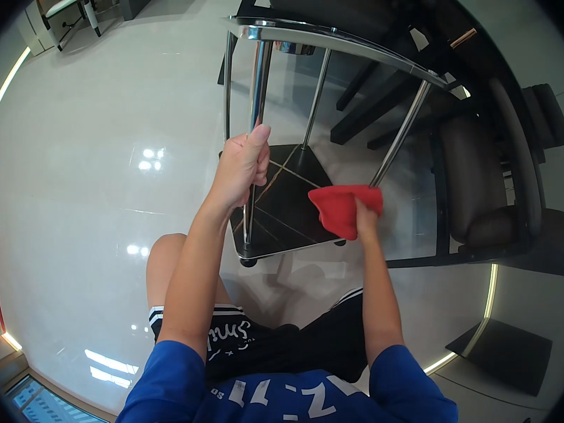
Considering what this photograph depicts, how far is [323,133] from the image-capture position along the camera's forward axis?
88.9 cm

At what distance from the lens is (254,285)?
27.88 inches

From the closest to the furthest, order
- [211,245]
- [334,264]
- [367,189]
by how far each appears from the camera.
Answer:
[211,245] → [367,189] → [334,264]

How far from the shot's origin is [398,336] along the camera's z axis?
13.02 inches

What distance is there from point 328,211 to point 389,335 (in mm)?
318

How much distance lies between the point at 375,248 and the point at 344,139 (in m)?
0.56

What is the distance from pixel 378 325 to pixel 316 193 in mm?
340

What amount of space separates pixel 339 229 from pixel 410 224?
26.51 inches

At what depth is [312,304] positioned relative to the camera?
30.09 inches

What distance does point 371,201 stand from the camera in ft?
1.44

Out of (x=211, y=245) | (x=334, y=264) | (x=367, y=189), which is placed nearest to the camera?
(x=211, y=245)

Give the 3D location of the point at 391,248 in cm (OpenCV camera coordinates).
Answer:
(50.1, 16.8, 89.2)

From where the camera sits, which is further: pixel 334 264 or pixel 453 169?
pixel 334 264

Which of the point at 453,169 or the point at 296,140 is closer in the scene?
the point at 453,169

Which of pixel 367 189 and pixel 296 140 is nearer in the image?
pixel 367 189

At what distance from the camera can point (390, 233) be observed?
2.942ft

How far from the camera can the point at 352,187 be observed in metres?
0.47

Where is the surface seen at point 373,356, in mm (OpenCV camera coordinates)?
(176, 279, 320)

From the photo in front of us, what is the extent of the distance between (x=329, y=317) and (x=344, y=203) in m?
0.33

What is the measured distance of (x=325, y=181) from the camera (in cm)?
66.6

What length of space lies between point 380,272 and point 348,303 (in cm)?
26.7

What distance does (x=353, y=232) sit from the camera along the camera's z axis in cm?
50.7

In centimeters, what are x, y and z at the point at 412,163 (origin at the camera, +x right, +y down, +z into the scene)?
(72.1, -26.9, 101.7)
